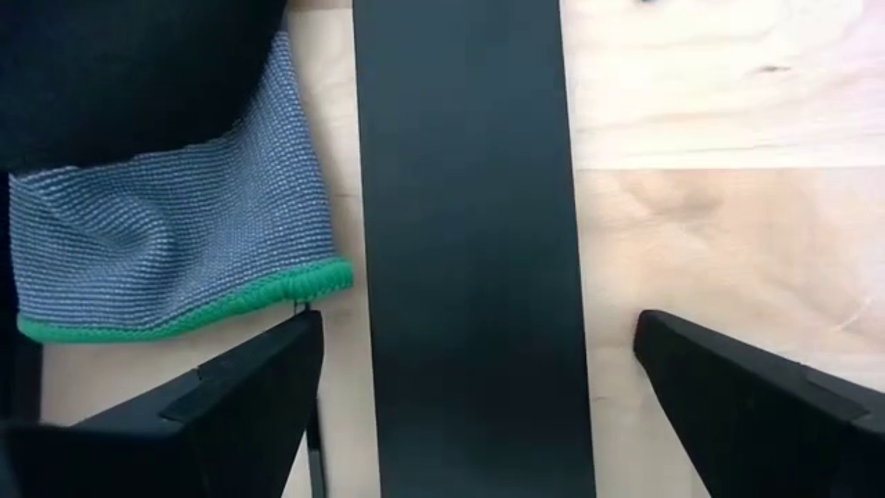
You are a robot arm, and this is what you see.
Q: An arrow drawn on the photo from the green hem to the black bar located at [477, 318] points which way horizontally, left or right?
A: right
Q: If this photo were flipped top-to-bottom, would the black bar appear to the left or right of the green hem?
A: right
